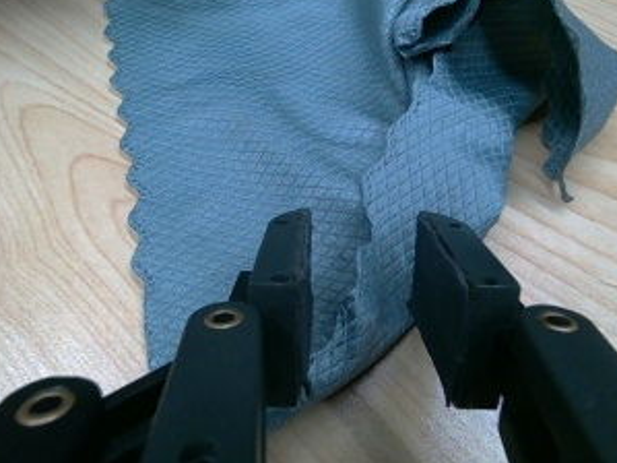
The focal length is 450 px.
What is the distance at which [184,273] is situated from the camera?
0.106 m

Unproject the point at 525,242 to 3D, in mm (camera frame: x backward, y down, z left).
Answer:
(-119, 3, -59)

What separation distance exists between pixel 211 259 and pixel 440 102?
0.070 metres

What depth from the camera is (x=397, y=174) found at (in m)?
0.104

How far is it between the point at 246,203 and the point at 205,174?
0.018 metres

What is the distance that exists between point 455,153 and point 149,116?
0.093 meters

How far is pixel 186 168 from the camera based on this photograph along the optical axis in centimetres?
13.1

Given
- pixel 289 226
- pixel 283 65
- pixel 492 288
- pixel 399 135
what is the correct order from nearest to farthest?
pixel 492 288 < pixel 289 226 < pixel 399 135 < pixel 283 65

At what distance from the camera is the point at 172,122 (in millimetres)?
140

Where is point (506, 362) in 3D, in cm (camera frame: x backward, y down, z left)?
(-6.4, 1.9, -2.9)

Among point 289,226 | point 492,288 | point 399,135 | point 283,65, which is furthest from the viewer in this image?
point 283,65

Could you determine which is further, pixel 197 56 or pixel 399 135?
pixel 197 56

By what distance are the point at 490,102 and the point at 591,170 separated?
0.042 metres

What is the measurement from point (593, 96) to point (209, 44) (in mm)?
122

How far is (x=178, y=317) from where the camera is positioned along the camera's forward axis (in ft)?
0.331

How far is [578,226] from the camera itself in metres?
0.121

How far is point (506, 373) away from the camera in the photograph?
64mm

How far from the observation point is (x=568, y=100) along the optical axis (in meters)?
0.120

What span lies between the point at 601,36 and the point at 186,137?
158 millimetres

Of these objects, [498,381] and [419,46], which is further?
[419,46]

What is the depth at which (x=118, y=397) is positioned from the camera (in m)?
0.062

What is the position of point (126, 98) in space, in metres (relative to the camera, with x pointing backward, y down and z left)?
(-0.147, -0.043, 0.058)

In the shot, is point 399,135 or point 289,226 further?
point 399,135
